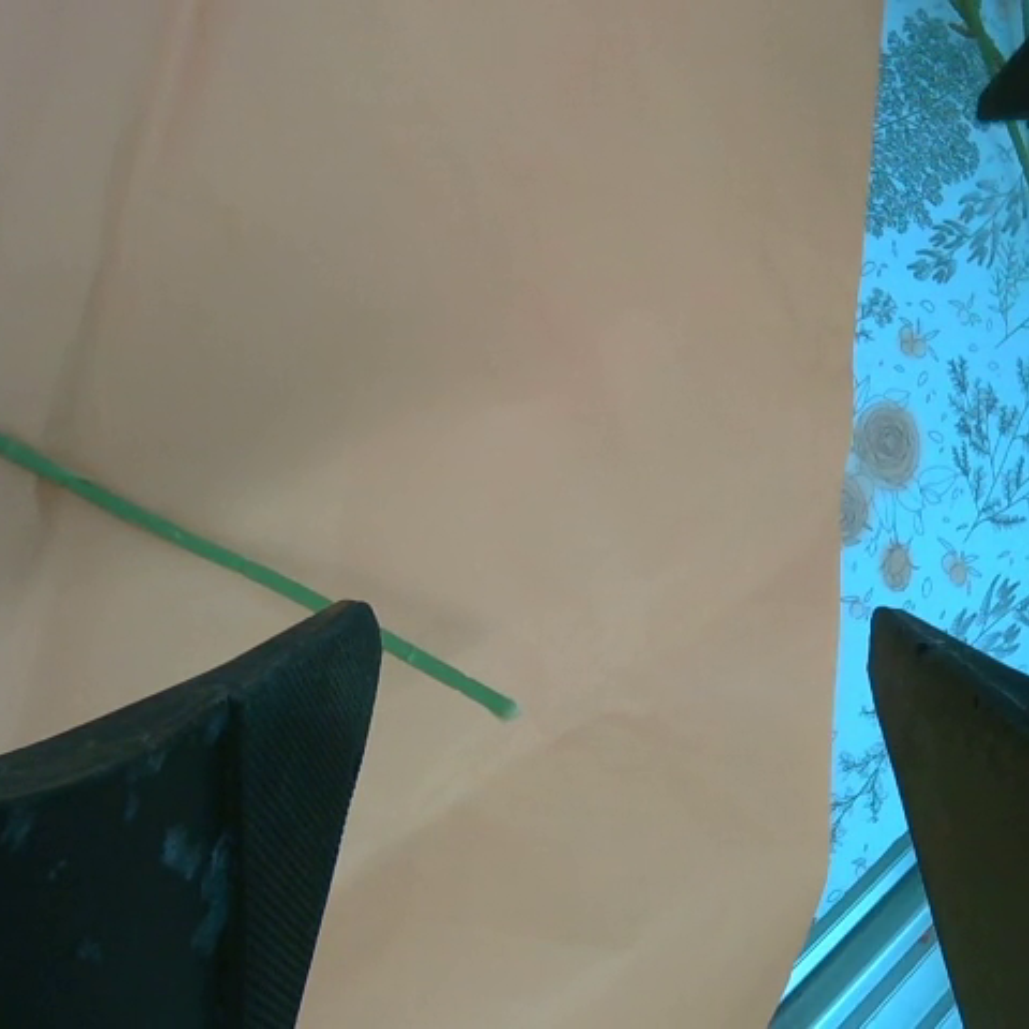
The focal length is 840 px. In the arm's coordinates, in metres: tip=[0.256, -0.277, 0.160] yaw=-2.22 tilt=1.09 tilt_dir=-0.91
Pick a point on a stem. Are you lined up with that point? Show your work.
Stem: at (24, 455)
Spot straight below the gripper: (427, 635)
Offset right in the image ≈ -0.117 m
Offset up in the image ≈ 0.048 m
Image right, in the arm's axes = (cos(yaw), sin(yaw)) = (cos(-2.22), sin(-2.22)) = (-0.605, -0.797)
Image up, in the arm's axes = (-sin(yaw), cos(yaw)) = (0.797, -0.605)
Move = offset right × image right + offset up × image up = -0.117 × (-0.605, -0.797) + 0.048 × (0.797, -0.605) = (0.109, 0.064) m
Target = tip + move = (0.256, -0.277) + (0.109, 0.064) = (0.365, -0.213) m
Length of the move = √(0.109² + 0.064²) = 0.126 m
Lined up (within 0.02 m)? 0.126 ≥ 0.02, so no
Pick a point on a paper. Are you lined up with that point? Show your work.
Paper: at (453, 305)
Spot straight below the gripper: (427, 635)
Offset right in the image ≈ 0.004 m
Offset up in the image ≈ 0.114 m
Image right, in the arm's axes = (cos(yaw), sin(yaw)) = (cos(-2.22), sin(-2.22)) = (-0.605, -0.797)
Image up, in the arm's axes = (-sin(yaw), cos(yaw)) = (0.797, -0.605)
Move = offset right × image right + offset up × image up = 0.004 × (-0.605, -0.797) + 0.114 × (0.797, -0.605) = (0.088, -0.072) m
Target = tip + move = (0.256, -0.277) + (0.088, -0.072) = (0.344, -0.349) m
Length of the move = √(0.088² + (-0.072)²) = 0.114 m
Lined up (within 0.02 m)? 0.114 ≥ 0.02, so no
